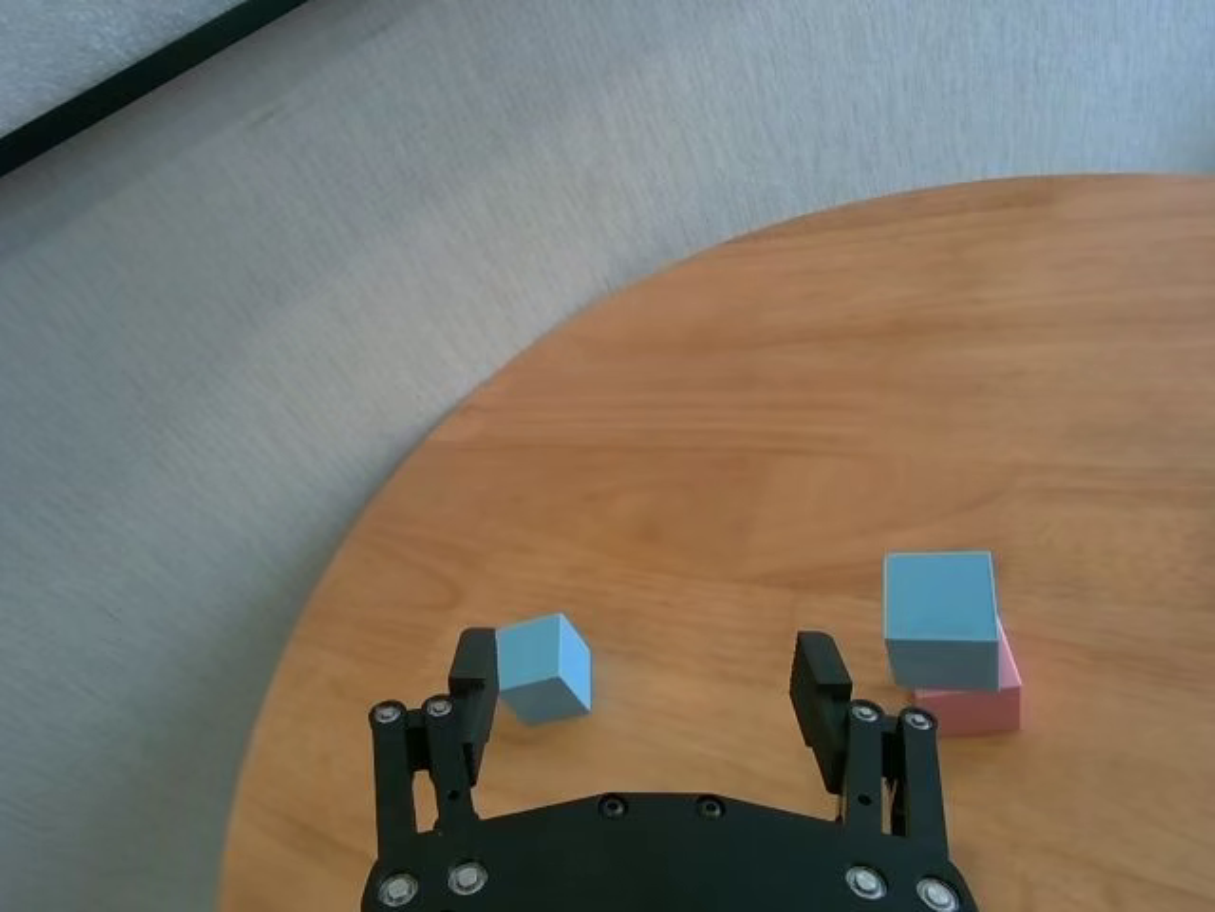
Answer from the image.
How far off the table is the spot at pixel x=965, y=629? 6.0 centimetres
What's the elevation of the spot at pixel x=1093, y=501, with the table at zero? 0.0 centimetres
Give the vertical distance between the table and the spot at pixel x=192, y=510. 5.3 centimetres
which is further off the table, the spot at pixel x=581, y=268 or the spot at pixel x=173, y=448 The spot at pixel x=173, y=448
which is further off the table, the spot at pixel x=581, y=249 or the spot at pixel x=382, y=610 The spot at pixel x=581, y=249
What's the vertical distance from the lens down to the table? 26.1 centimetres
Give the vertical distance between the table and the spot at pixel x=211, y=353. 12.0 centimetres
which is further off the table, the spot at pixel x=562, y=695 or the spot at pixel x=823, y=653 The spot at pixel x=823, y=653
